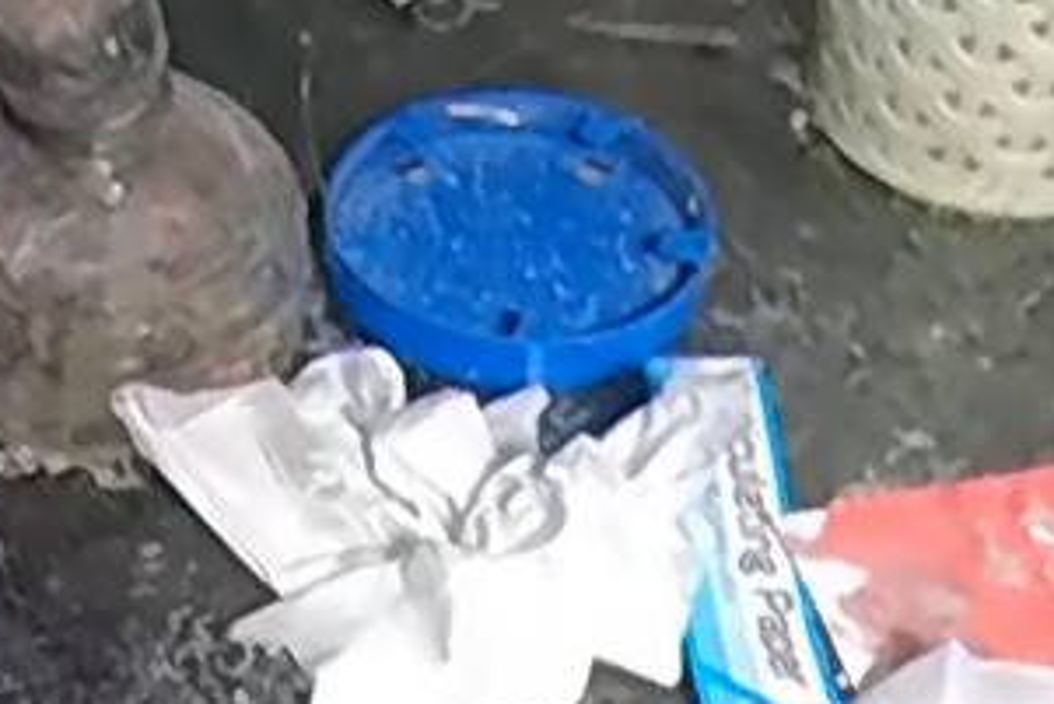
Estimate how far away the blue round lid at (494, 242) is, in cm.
42.2
